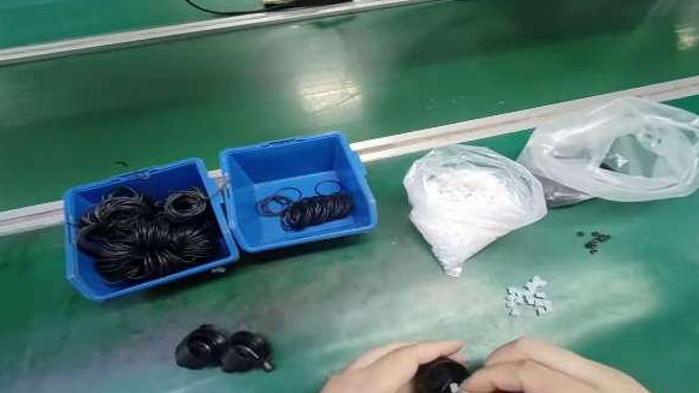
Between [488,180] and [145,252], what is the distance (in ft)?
1.001

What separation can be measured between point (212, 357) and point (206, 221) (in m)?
0.143

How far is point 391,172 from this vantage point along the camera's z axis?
1.333ft

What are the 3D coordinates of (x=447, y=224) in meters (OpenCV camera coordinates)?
(0.085, 0.032, 0.329)

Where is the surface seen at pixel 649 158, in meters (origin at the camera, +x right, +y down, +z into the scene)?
(0.305, -0.051, 0.387)

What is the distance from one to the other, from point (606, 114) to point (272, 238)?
13.48 inches

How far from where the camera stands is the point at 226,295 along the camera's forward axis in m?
0.331

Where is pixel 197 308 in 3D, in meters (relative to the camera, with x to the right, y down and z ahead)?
(-0.131, 0.128, 0.329)

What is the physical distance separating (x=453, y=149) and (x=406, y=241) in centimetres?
12.1

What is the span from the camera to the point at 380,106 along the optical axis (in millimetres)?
795

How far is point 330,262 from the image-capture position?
34.7 centimetres

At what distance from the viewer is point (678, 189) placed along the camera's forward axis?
0.333 m

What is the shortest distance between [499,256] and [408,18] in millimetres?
634

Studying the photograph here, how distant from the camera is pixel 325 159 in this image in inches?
16.12

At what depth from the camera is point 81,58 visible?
24.71 inches

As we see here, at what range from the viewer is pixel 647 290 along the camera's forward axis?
0.316m

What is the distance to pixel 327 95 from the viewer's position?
29.31 inches
